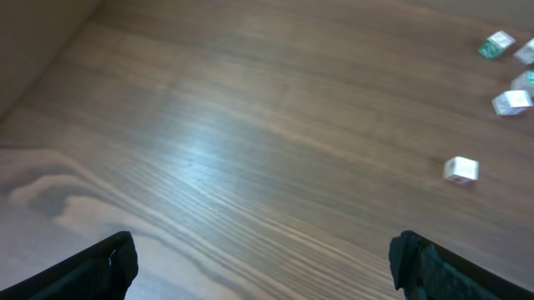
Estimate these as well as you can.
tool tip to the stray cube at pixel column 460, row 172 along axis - 10.6 in.
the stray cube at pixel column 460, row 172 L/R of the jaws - Right.
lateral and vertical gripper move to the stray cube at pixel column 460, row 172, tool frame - Right 11.2 in, then down 5.1 in.
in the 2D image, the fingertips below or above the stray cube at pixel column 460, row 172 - Below.
